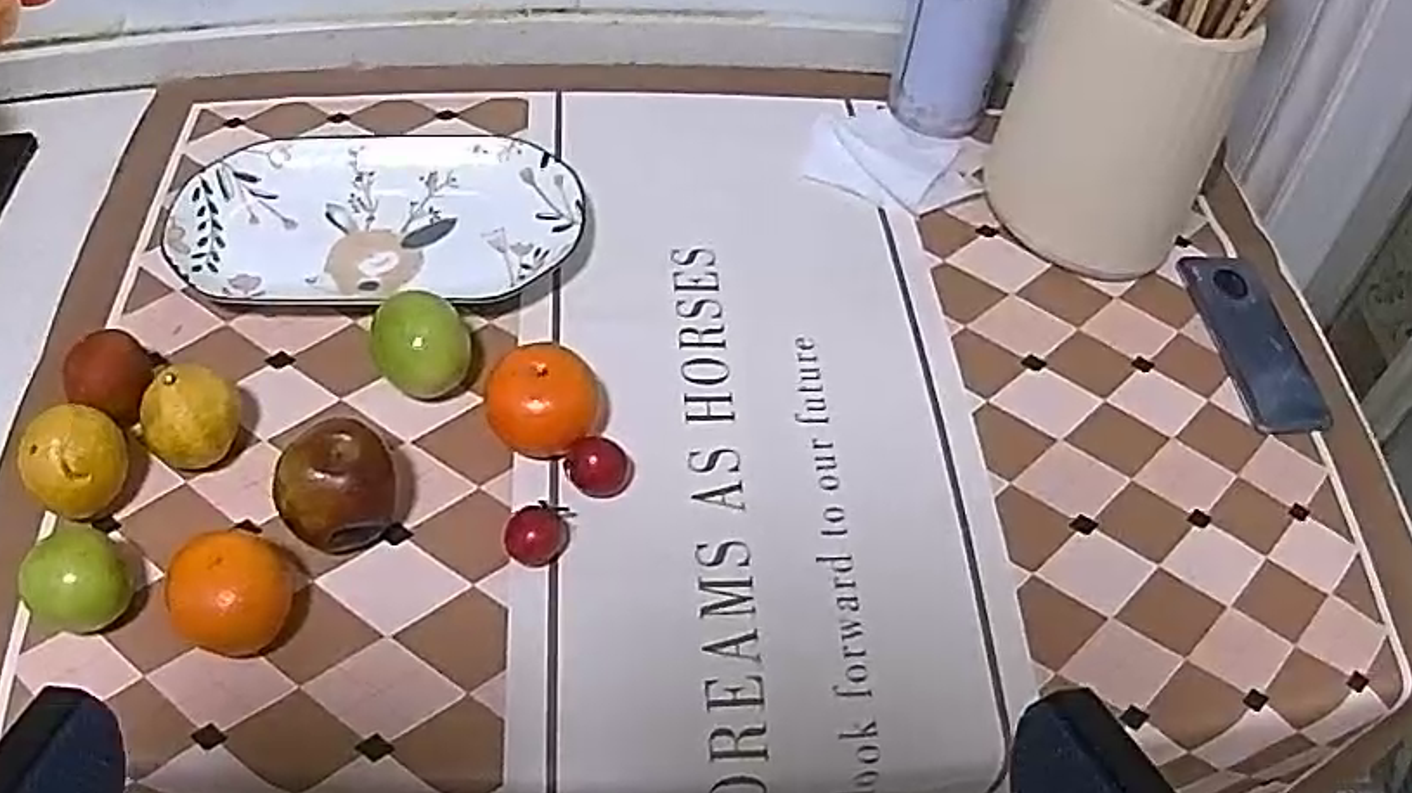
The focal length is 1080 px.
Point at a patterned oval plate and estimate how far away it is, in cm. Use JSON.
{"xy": [317, 219], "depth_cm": 71.0}
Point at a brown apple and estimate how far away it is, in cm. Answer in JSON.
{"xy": [336, 475], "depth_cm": 52.6}
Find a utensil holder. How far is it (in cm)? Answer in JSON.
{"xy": [1116, 108], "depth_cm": 59.4}
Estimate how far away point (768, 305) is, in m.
0.67
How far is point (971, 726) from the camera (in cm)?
49.3
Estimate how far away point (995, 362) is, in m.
0.64
